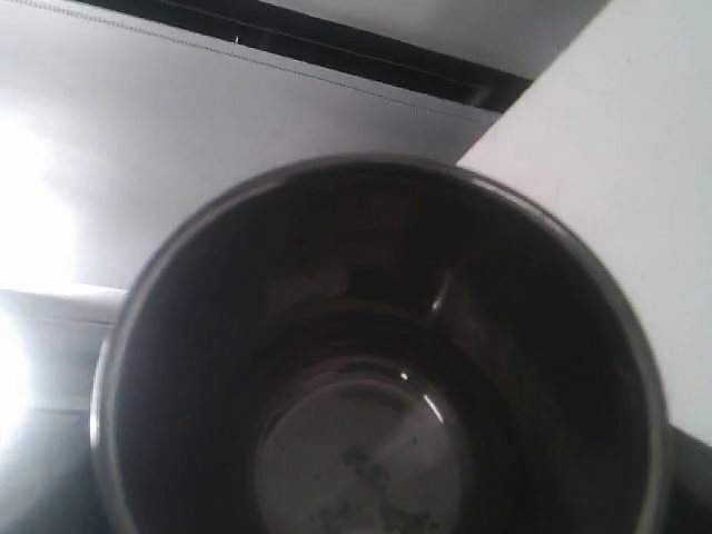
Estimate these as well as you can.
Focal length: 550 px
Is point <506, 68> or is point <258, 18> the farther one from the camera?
point <506, 68>
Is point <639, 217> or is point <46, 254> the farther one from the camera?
point <46, 254>
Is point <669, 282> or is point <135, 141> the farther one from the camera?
point <135, 141>
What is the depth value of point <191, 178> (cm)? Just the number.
99.0
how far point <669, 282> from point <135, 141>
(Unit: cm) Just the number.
84.4
